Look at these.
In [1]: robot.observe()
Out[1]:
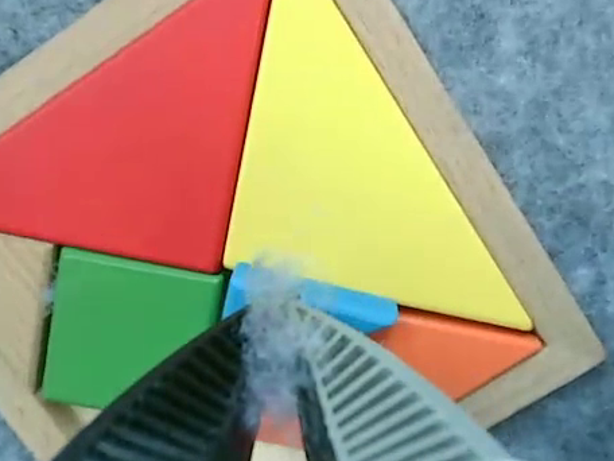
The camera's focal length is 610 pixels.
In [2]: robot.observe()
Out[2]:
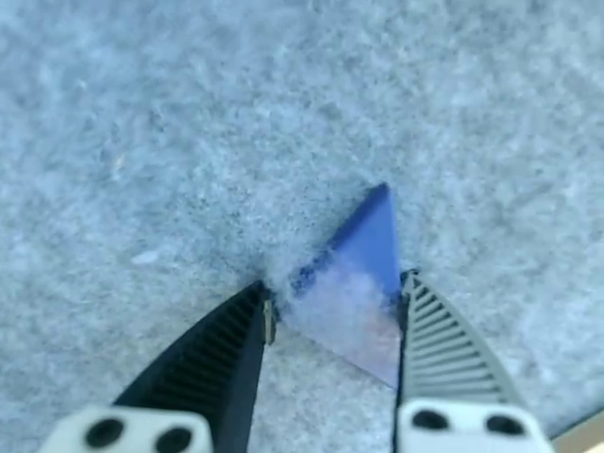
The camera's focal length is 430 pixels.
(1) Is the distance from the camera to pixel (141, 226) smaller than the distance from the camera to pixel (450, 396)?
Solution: No
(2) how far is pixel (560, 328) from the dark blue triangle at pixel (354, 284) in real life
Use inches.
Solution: Approximately 2.4 in
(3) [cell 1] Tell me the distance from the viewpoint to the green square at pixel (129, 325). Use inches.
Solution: Approximately 5.2 in
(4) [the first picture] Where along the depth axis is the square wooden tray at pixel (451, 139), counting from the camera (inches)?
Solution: Approximately 4.8 in
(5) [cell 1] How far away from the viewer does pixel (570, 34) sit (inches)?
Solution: Approximately 5.0 in
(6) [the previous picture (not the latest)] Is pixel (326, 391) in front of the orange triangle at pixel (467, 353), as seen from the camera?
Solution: Yes
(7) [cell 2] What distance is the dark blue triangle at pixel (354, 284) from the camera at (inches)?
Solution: Approximately 4.6 in
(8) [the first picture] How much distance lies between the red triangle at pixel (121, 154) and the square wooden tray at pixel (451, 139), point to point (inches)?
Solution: Approximately 2.7 in
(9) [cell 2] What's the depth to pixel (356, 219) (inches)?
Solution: Approximately 4.3 in
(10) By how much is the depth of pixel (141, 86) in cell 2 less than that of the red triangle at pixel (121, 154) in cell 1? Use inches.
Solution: 1.1 in
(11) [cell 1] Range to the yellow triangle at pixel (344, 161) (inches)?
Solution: Approximately 4.9 in
